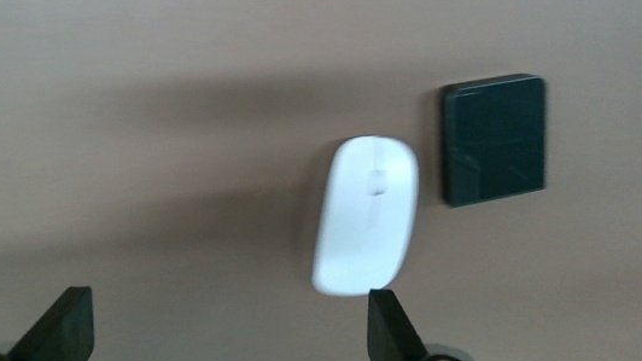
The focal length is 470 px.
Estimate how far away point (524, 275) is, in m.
0.37
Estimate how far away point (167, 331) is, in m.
0.33
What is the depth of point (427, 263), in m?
0.35
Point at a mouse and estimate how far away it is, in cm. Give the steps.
Position in the image: (366, 214)
Endpoints: (320, 208), (413, 227)
Apparent span = √((413 - 320)² + (227 - 208)²) = 95 px
True span ≈ 6.7 cm
Depth = focal length × true span / apparent span = 470 × 6.7 / 95 = 33.1 cm
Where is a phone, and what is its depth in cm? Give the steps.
Position in the image: (495, 139)
Endpoints: (491, 78), (495, 198)
Apparent span = √((495 - 491)² + (198 - 78)²) = 120 px
True span ≈ 8.5 cm
Depth = focal length × true span / apparent span = 470 × 8.5 / 120 = 33.3 cm
